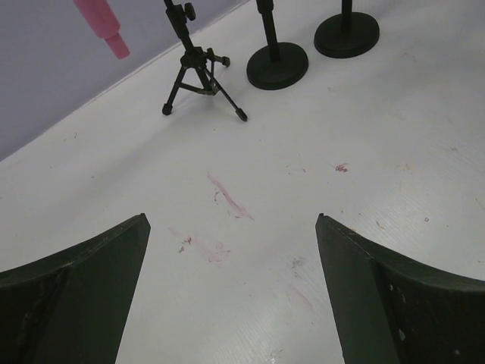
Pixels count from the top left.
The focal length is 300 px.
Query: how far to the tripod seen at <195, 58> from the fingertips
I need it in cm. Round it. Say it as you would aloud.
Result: thirty-eight centimetres
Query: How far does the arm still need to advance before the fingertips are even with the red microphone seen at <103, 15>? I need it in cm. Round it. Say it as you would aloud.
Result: twenty-eight centimetres
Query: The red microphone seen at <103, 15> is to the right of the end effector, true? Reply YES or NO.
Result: NO
